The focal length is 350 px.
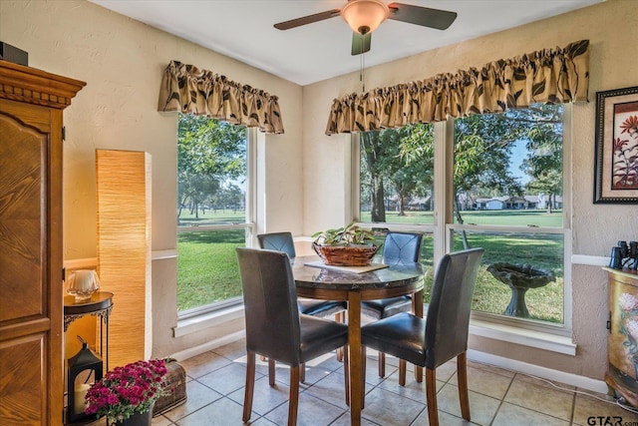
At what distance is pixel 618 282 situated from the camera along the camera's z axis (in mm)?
2105

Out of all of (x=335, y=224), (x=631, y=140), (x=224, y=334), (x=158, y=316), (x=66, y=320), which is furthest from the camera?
(x=335, y=224)

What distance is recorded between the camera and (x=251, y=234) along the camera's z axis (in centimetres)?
359

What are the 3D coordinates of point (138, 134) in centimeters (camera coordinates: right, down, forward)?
(-134, -58, 256)

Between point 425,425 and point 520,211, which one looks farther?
point 520,211

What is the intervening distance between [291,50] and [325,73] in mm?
619

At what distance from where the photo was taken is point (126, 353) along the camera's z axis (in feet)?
7.35

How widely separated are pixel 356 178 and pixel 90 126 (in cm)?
240

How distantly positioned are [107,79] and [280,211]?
6.31ft

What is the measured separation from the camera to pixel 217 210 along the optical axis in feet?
10.6

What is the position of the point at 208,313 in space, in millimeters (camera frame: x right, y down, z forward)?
(-1006, 919, 3172)

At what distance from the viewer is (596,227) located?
235cm

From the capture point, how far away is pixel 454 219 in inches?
121

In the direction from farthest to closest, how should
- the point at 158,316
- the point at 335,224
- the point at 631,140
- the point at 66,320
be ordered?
the point at 335,224, the point at 158,316, the point at 631,140, the point at 66,320

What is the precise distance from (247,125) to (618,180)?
2857mm

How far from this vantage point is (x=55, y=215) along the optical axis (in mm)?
1480

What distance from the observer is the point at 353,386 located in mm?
1878

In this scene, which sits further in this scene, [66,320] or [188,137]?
[188,137]

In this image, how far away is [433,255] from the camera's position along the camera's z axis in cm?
318

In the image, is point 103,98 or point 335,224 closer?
point 103,98

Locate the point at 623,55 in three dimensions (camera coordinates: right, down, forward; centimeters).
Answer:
(196, -102, 224)

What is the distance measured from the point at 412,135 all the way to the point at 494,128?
2.32 ft

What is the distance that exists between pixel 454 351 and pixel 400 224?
5.11ft
